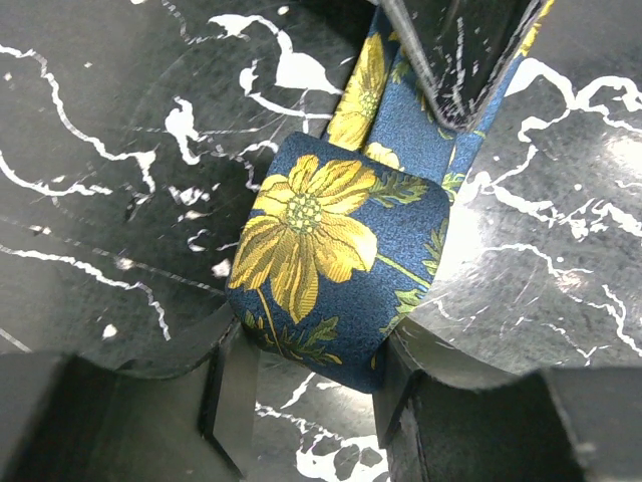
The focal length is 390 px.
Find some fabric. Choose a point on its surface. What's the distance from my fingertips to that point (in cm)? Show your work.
Where the fingertips would meet: at (317, 295), depth ≈ 14.9 cm
Fabric: at (342, 241), depth ≈ 9.3 cm
Ahead = object depth − fingertip depth = 9.3 − 14.9 = -5.6 cm
Right of the fingertips ≈ 0.7 cm
Down from the fingertips ≈ -2.0 cm
Straight-line distance = √(ahead² + right² + down²) = √((-5.6)² + 0.7² + (-2.0)²) = 6.0 cm
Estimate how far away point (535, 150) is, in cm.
16.2
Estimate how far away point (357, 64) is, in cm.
14.4
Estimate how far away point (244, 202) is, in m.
0.15
